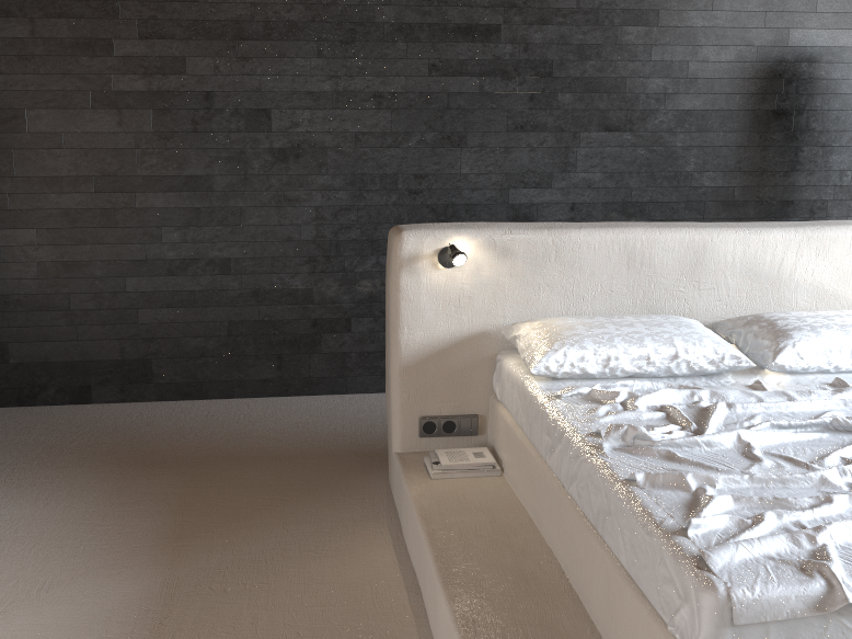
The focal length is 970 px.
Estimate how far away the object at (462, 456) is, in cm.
376.4
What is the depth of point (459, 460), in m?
3.760
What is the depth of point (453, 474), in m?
3.749
